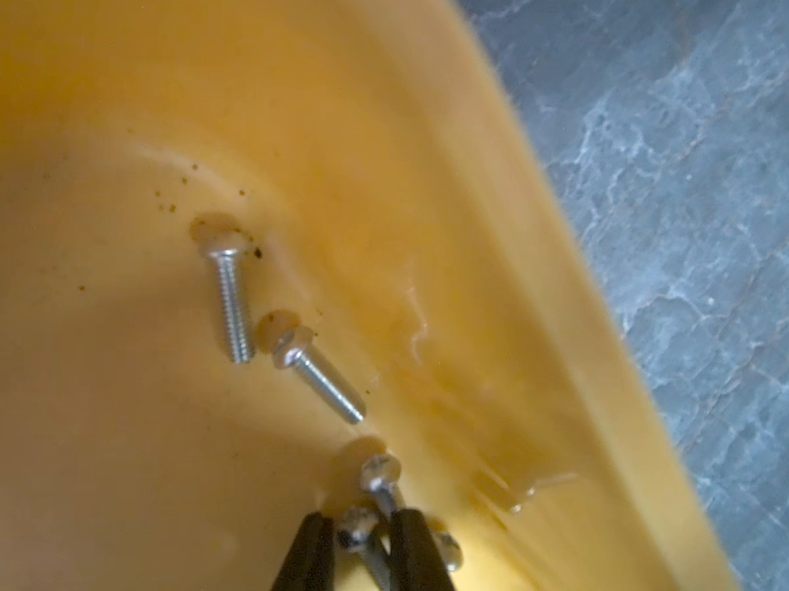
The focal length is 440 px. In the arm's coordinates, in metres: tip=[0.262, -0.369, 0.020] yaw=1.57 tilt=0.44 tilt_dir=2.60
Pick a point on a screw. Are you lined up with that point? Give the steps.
Screw: pixel (356, 527)
Spot straight below the gripper: (350, 543)
Gap right in the picture ~ 0.001 m
Gap up in the picture ~ 0.004 m
Picture right, in the arm's axes = (cos(yaw), sin(yaw)) = (cos(1.57), sin(1.57)) = (0.001, 1.000)
Picture up, in the arm's axes = (-sin(yaw), cos(yaw)) = (-1.000, 0.001)
Move = gap right * picture right + gap up * picture up = 0.001 * (0.001, 1.000) + 0.004 * (-1.000, 0.001) = (-0.004, 0.001) m
Target = tip + move = (0.262, -0.369) + (-0.004, 0.001) = (0.258, -0.368) m
Distance to move = sqrt((-0.004)**2 + 0.001**2) = 0.004 m
Lined up (within 0.02 m)? 0.004 < 0.02, so yes
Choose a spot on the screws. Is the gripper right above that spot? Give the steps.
Screws: pixel (229, 305)
Spot straight below the gripper: (350, 543)
Gap right in the picture ~ -0.023 m
Gap up in the picture ~ 0.050 m
Picture right, in the arm's axes = (cos(yaw), sin(yaw)) = (cos(1.57), sin(1.57)) = (0.001, 1.000)
Picture up, in the arm's axes = (-sin(yaw), cos(yaw)) = (-1.000, 0.001)
Move = gap right * picture right + gap up * picture up = -0.023 * (0.001, 1.000) + 0.050 * (-1.000, 0.001) = (-0.050, -0.023) m
Target = tip + move = (0.262, -0.369) + (-0.050, -0.023) = (0.212, -0.392) m
Distance to move = sqrt((-0.050)**2 + (-0.023)**2) = 0.055 m
Lined up (within 0.02 m)? 0.055 >= 0.02, so no
